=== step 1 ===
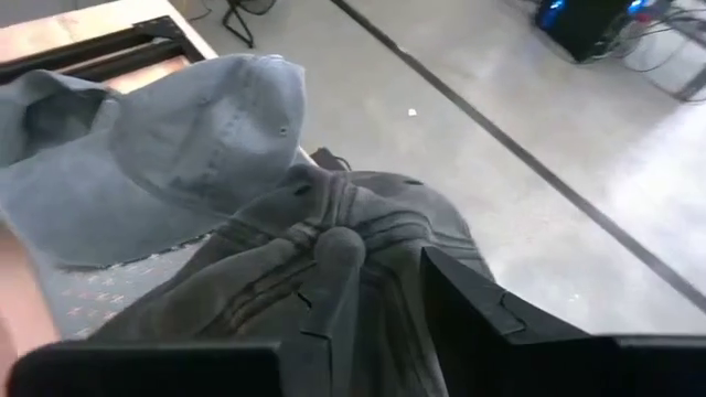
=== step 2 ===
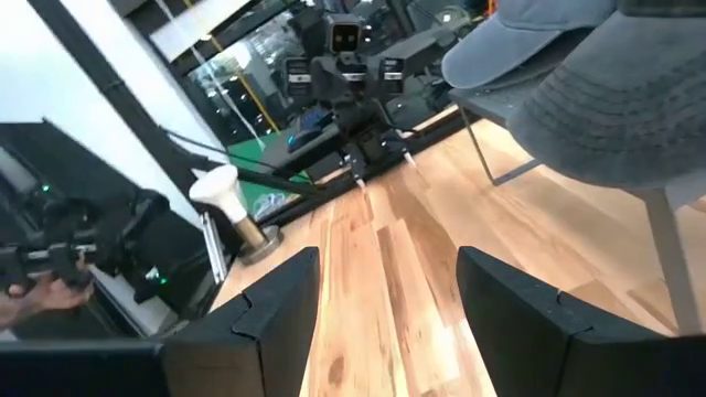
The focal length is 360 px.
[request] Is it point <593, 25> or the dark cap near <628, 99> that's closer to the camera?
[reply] the dark cap near <628, 99>
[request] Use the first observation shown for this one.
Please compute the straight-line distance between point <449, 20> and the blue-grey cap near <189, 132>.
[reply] about 2.480 m
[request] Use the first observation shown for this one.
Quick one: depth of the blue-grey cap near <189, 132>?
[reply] about 0.233 m
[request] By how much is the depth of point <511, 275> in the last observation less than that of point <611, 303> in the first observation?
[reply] 1.303 m
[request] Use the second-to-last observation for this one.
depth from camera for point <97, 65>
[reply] about 0.524 m
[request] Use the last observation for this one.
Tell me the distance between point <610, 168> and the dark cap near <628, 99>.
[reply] about 0.029 m
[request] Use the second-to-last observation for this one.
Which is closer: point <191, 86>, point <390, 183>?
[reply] point <390, 183>
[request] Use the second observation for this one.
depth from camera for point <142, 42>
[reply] about 3.180 m
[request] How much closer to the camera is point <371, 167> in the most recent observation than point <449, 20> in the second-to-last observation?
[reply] 1.612 m
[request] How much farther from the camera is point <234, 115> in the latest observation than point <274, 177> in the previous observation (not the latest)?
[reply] 3.541 m
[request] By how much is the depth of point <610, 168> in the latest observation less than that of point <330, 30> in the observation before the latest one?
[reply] 1.937 m
